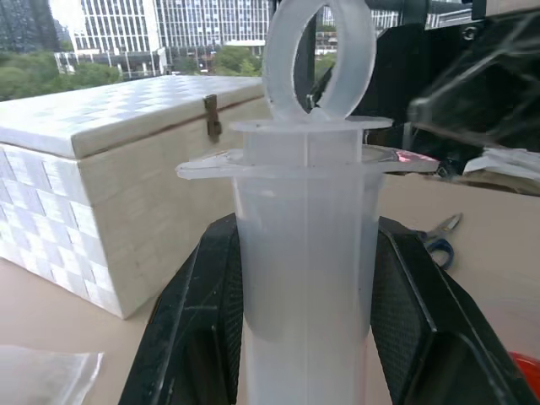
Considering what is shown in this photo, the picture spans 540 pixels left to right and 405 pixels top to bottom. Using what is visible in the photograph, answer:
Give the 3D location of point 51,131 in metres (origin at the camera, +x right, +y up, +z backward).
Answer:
(-0.167, 0.056, -0.251)

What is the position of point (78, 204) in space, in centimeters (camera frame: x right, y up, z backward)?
(-15.3, -0.1, -26.3)

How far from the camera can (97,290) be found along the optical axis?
0.30 m

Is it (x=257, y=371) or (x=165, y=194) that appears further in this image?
(x=165, y=194)

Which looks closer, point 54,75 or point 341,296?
point 341,296

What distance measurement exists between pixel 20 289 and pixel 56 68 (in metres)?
0.79

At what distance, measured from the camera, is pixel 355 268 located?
7.7cm

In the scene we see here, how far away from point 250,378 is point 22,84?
3.483 feet

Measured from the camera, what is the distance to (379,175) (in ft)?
0.24

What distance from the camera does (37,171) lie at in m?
0.27

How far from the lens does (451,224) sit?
1.455 ft

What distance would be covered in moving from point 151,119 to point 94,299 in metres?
0.18

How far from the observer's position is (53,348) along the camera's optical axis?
26.3 cm

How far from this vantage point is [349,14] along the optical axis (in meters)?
0.07

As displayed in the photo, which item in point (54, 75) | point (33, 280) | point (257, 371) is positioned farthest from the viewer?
point (54, 75)

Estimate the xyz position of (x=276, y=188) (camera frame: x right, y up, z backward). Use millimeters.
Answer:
(1, 3, -72)

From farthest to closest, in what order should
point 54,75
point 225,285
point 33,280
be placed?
point 54,75 → point 33,280 → point 225,285

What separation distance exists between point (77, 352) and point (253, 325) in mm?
245

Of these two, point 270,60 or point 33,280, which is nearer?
point 270,60

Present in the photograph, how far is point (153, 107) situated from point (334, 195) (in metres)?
0.29

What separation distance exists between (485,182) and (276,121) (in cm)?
90.6

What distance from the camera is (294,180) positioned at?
0.07m

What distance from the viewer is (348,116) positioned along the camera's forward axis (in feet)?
0.24
